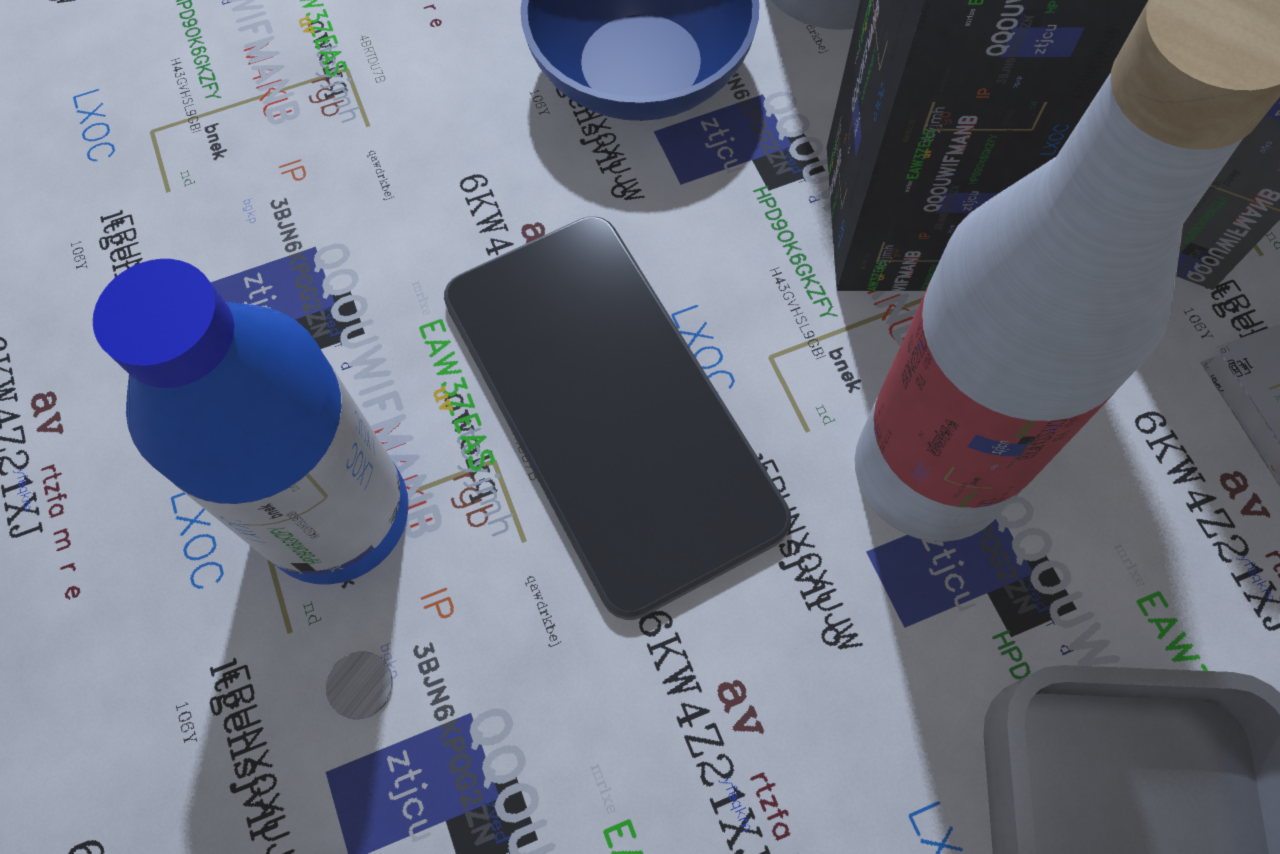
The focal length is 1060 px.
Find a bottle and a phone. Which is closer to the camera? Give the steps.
Bottle: at (1064, 274), depth ≈ 24.8 cm
Phone: at (616, 417), depth ≈ 41.1 cm
Comparison: 24.8 < 41.1
Answer: bottle
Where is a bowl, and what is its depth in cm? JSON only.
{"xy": [639, 51], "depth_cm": 48.6}
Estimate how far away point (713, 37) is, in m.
0.482
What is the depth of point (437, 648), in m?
0.386
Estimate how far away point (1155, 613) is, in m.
0.386
